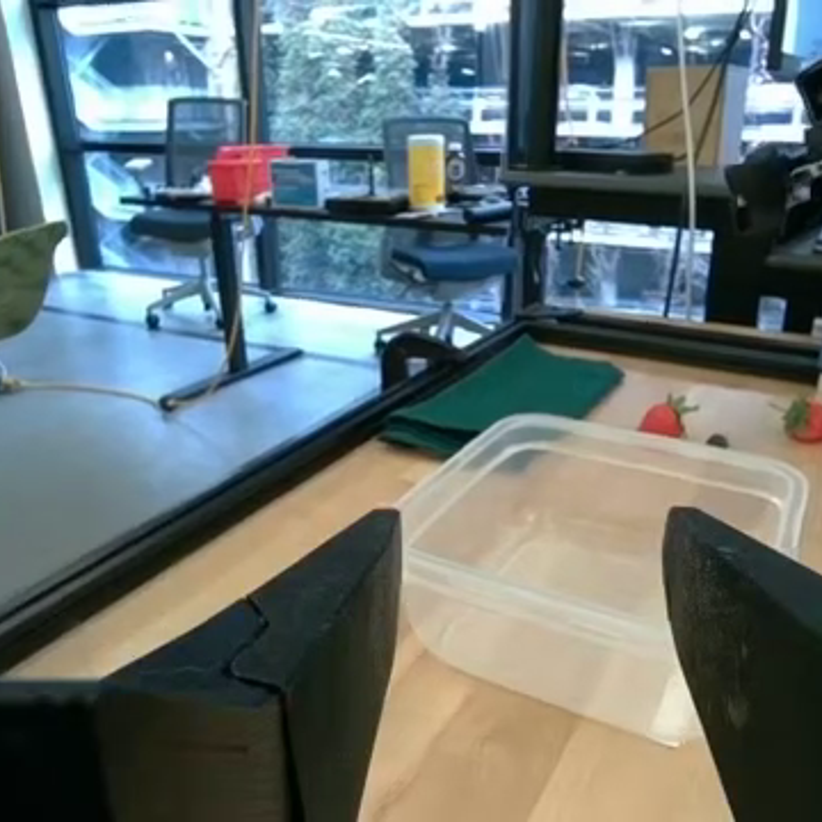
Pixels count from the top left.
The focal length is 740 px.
(1) can u tell if the tupperware at x=613, y=514 is left or right of gripper
Solution: Right
(2) How far is the tupperware at x=613, y=514 from me, looking through this camera? No need to be exact.
Solution: ~440 millimetres
